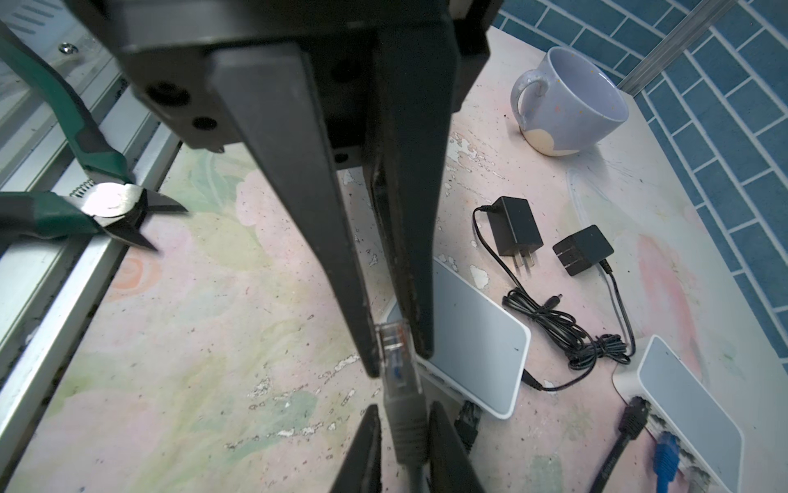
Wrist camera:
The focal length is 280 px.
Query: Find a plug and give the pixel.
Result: (394, 347)
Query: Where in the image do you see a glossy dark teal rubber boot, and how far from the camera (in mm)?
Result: I don't see any glossy dark teal rubber boot in this image.
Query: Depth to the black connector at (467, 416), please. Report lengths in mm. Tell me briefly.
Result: Somewhere near 180mm.
